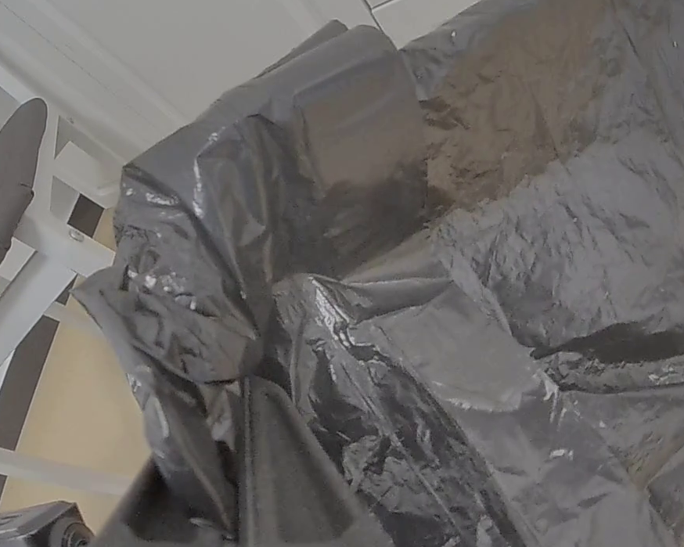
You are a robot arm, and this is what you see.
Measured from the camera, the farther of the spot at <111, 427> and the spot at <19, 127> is the spot at <111, 427>.
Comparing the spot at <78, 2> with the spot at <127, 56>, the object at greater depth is the spot at <127, 56>.
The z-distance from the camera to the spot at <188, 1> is 36 cm.
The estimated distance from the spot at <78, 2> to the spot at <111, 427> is 77 cm.
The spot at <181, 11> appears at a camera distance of 38 cm.
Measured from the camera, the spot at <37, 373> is 89 cm away.
